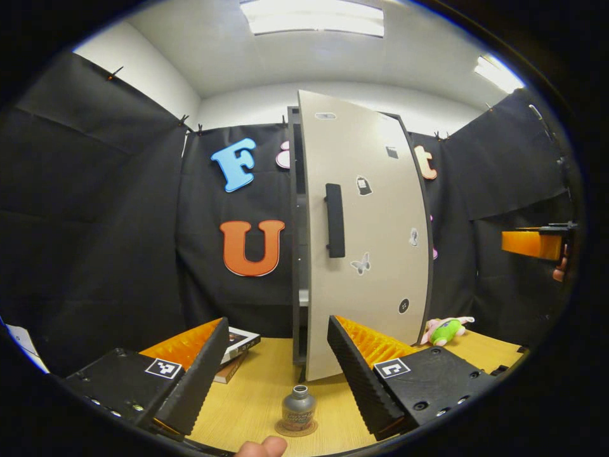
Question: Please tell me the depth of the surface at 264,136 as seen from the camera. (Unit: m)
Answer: I'd say 1.07 meters.

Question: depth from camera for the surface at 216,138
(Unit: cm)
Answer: I'd say 104 centimeters.

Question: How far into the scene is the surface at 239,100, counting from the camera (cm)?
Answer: Close to 162 centimeters.

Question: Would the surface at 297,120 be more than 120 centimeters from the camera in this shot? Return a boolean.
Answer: False

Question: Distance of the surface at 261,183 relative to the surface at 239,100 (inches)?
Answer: ~58 inches

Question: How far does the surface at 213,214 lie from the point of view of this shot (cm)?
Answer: Looks like 92 centimeters.

